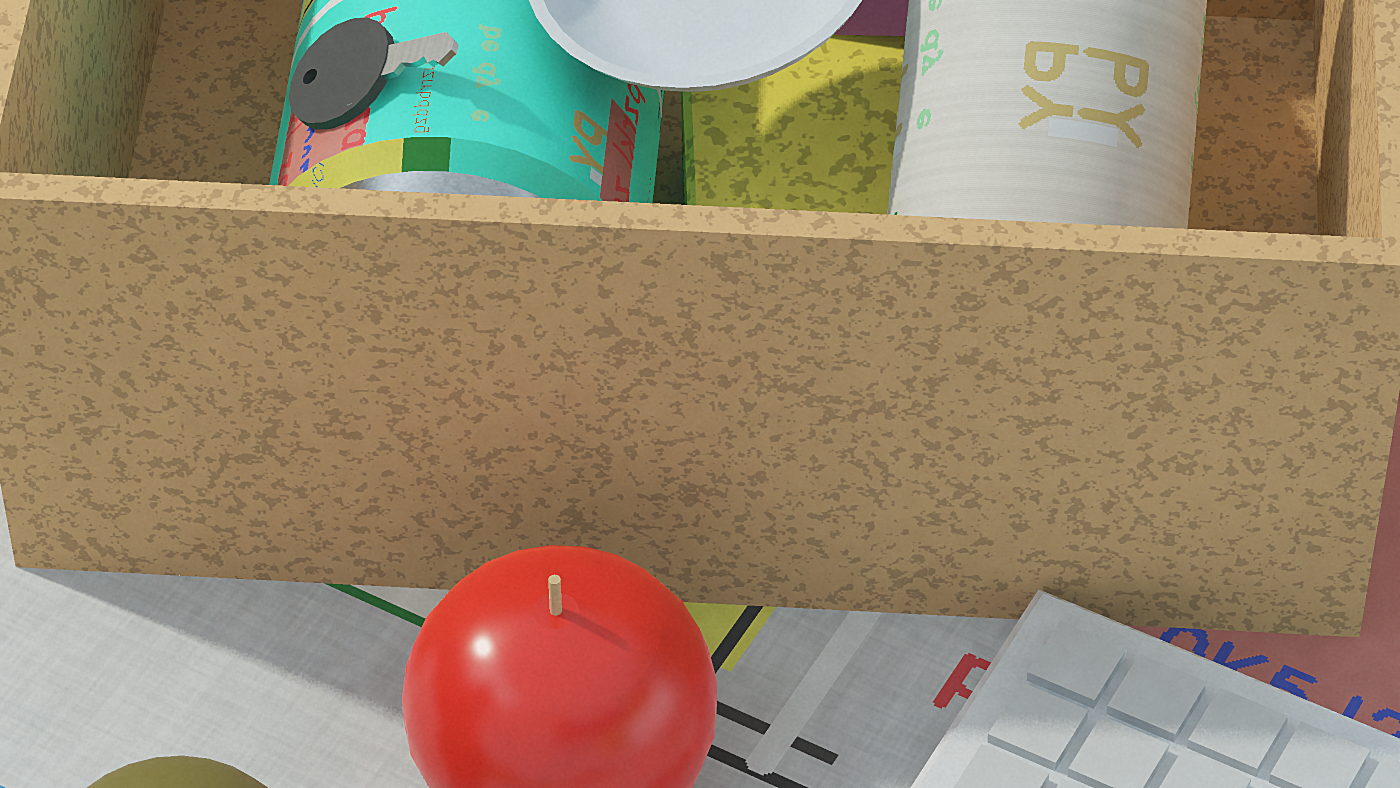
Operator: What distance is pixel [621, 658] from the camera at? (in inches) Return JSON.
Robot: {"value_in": 37.1}
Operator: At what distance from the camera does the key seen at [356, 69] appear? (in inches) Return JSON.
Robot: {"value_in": 39.8}
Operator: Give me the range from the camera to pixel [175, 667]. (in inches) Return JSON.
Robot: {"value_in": 40.0}
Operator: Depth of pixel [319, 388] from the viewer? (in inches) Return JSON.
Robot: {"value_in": 38.6}
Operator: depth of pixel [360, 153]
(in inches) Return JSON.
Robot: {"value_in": 39.4}
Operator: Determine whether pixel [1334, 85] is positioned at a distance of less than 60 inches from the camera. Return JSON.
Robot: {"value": true}
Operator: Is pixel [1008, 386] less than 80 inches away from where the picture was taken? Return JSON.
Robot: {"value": true}
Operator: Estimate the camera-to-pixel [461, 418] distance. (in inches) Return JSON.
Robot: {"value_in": 38.8}
